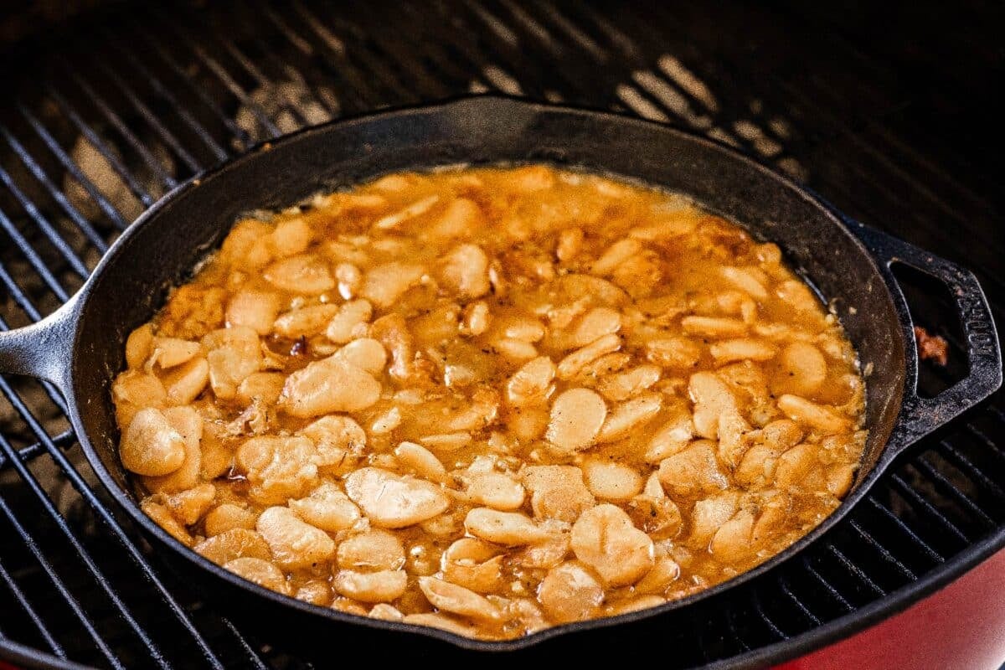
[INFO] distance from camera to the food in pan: 0.560 metres
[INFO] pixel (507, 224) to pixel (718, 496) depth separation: 0.088 metres
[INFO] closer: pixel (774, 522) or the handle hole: pixel (774, 522)
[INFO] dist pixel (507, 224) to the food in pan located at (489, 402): 0.095 metres
